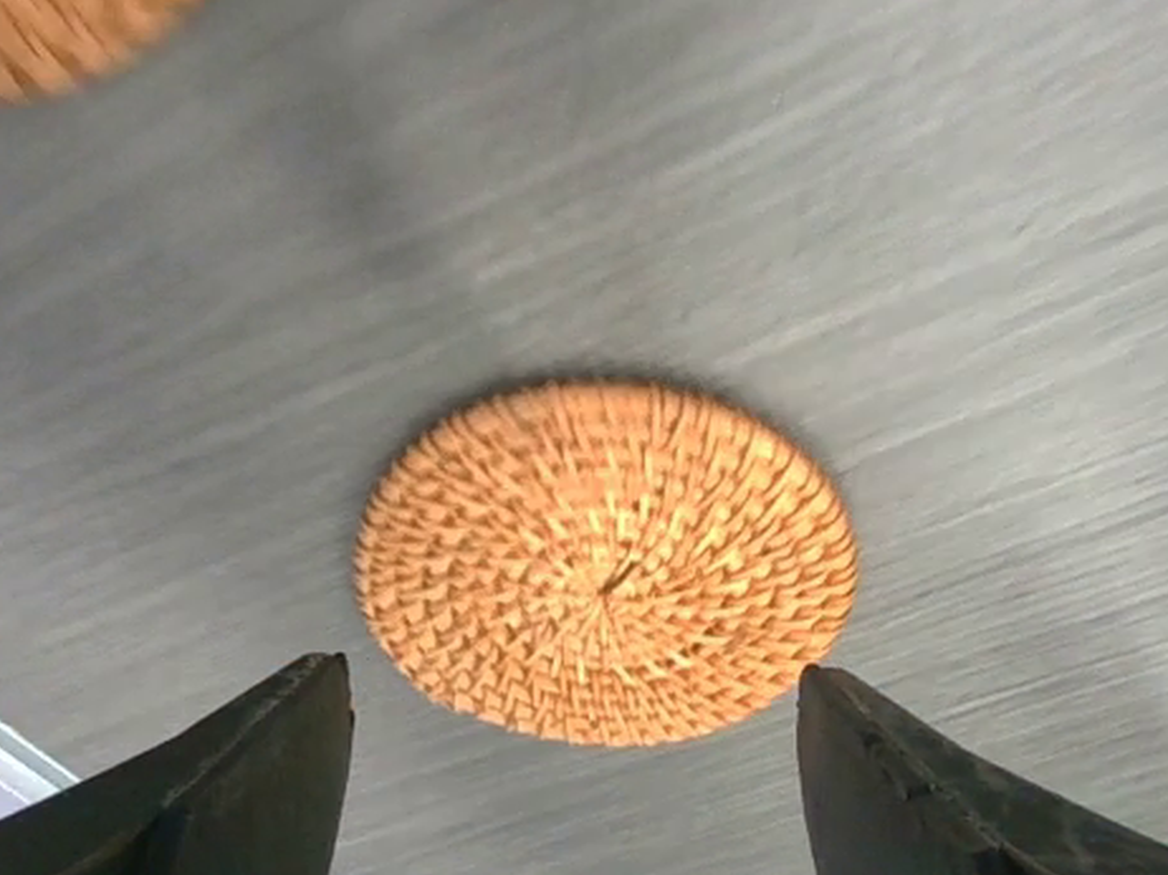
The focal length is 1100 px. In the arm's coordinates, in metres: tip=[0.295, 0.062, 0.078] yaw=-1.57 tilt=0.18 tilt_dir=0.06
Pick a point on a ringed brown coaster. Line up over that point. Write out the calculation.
Ringed brown coaster: pixel (608, 544)
Going straight down, the gripper lands at: (577, 427)
Offset right in the image ≈ 0.006 m
Offset up in the image ≈ -0.028 m
Image right, in the arm's axes = (cos(yaw), sin(yaw)) = (cos(-1.57), sin(-1.57)) = (0.001, -1.000)
Image up, in the arm's axes = (-sin(yaw), cos(yaw)) = (1.000, 0.001)
Move = offset right × image right + offset up × image up = 0.006 × (0.001, -1.000) + (-0.028) × (1.000, 0.001) = (-0.028, -0.006) m
New position = tip + move = (0.295, 0.062) + (-0.028, -0.006) = (0.267, 0.056) m
Length of the move = √((-0.028)² + (-0.006)²) = 0.029 m
Already lined up (within 0.02 m)? 0.029 ≥ 0.02, so no
